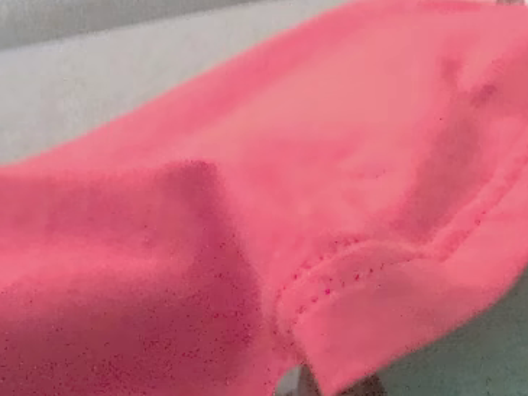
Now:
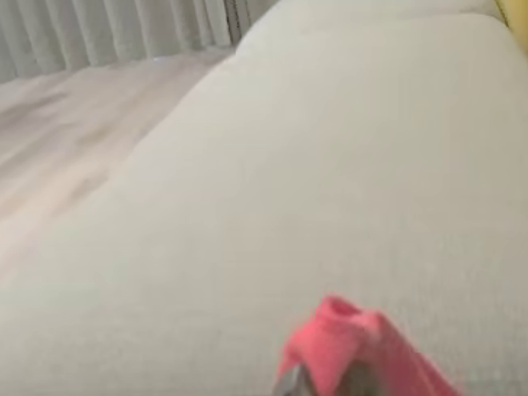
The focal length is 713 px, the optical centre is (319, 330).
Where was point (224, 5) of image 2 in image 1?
out of view
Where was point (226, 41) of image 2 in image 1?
out of view
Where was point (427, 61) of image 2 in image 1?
out of view
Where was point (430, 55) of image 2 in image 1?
out of view
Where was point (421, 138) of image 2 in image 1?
out of view
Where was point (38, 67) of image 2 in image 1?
out of view
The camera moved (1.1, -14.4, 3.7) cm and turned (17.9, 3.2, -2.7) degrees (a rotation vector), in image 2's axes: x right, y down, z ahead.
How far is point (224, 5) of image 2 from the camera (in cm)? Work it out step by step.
Match in image 1: out of view, so can't triangulate
Estimated depth ≈ 335.7 cm
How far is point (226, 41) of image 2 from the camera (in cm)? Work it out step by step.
Match in image 1: out of view, so can't triangulate
Estimated depth ≈ 345.2 cm
